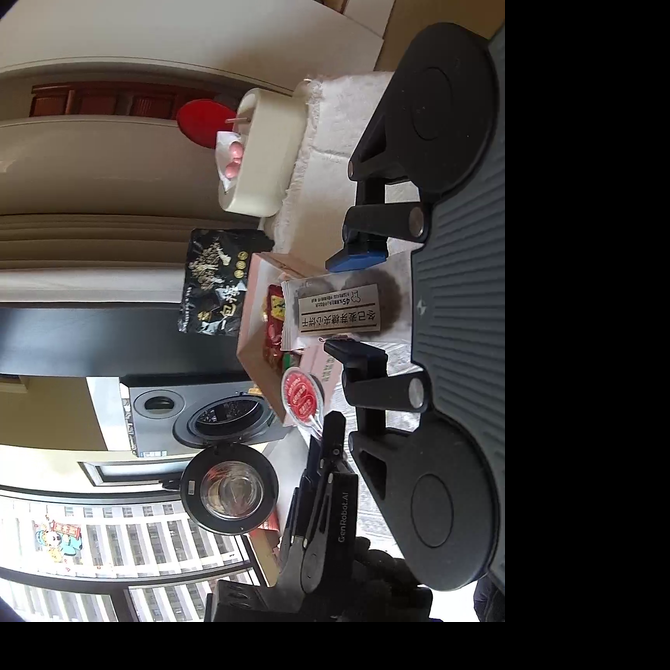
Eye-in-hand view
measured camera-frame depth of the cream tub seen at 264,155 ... 445 millimetres.
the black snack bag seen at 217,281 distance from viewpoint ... 579 millimetres.
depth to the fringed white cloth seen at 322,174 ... 408 millimetres.
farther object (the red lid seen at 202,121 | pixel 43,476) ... Pixel 43,476.
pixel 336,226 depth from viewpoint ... 384 millimetres.
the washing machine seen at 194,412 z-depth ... 1065 millimetres.
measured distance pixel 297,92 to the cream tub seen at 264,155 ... 175 millimetres.
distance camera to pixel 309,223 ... 442 millimetres.
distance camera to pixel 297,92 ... 449 millimetres.
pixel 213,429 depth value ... 1285 millimetres.
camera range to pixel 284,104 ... 405 millimetres.
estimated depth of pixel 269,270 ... 486 millimetres.
